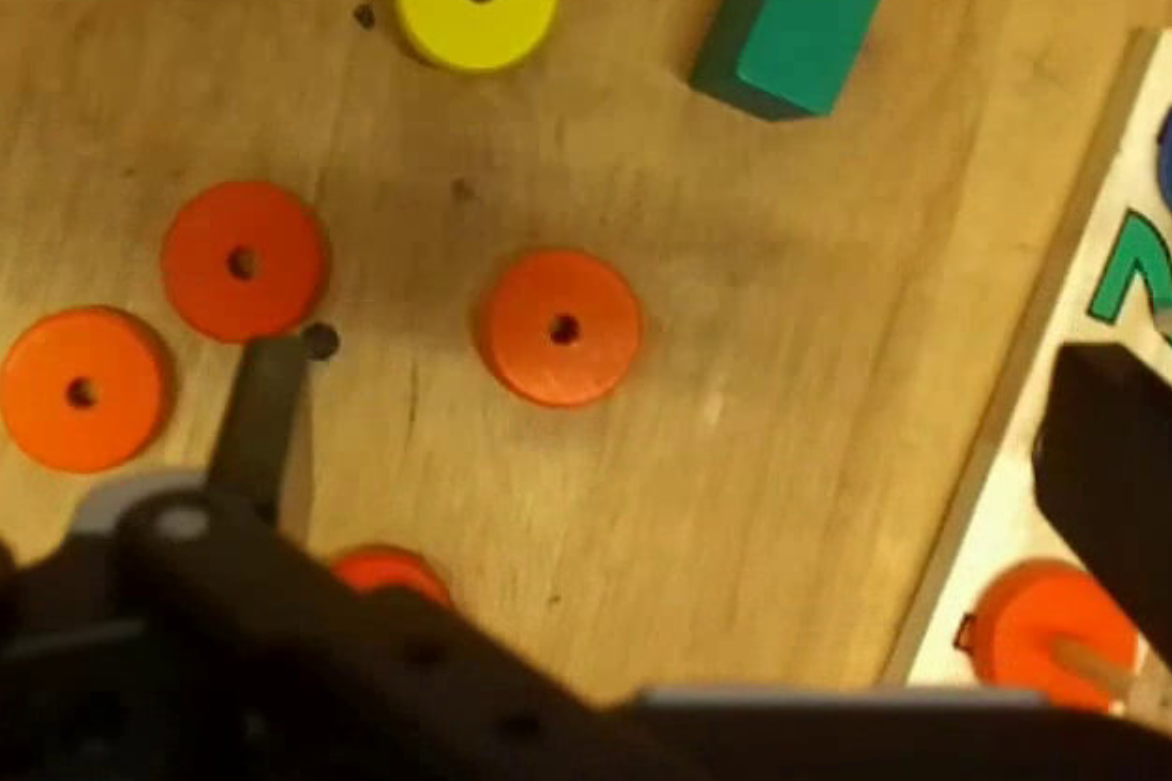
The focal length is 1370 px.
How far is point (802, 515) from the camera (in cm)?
33.0
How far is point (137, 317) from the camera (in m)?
0.311
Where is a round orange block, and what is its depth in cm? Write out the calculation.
Pixel: (83, 386)
Edges: (84, 308), (84, 472)
Size in pixels = 472 - 308 = 164 px
Physical size: about 3.6 cm
Distance = focal length * physical size / size in pixels = 1370 * 3.6 / 164 = 30.1 cm
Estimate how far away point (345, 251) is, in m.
0.318
